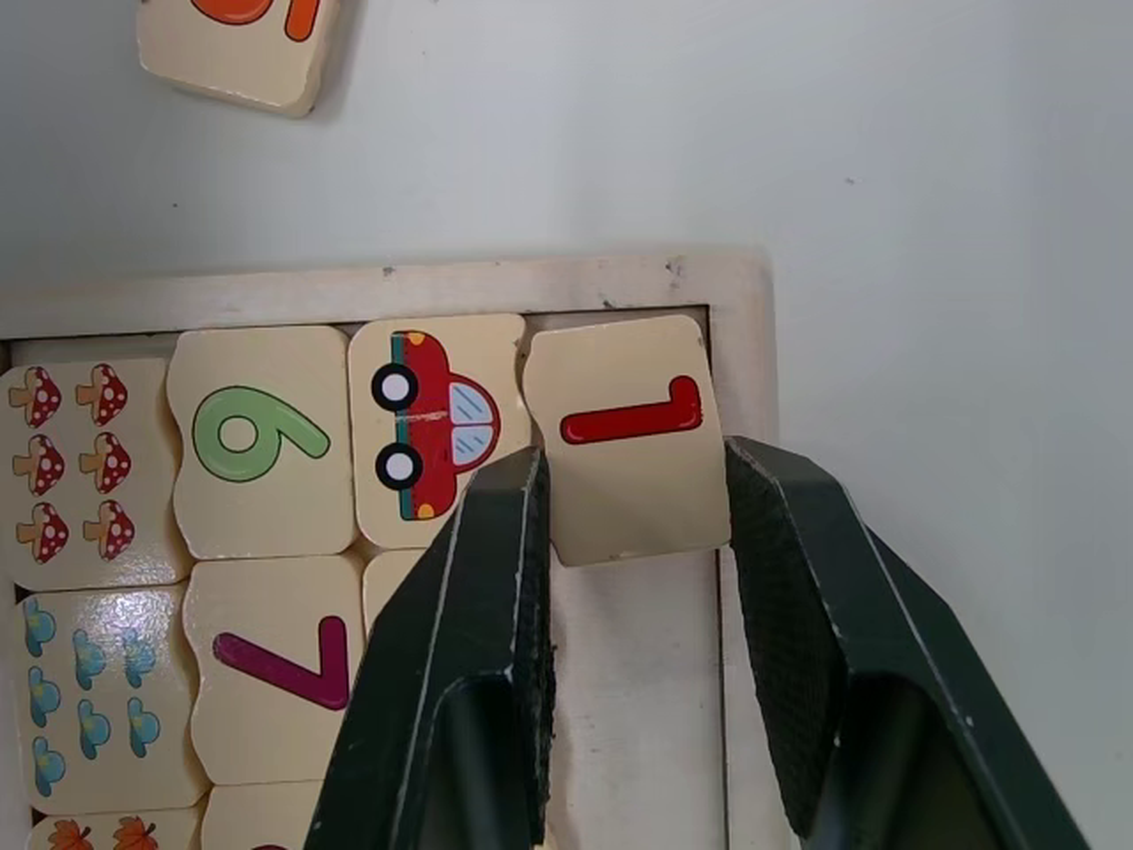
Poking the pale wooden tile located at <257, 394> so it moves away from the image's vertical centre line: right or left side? right
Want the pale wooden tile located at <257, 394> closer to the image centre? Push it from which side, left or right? left
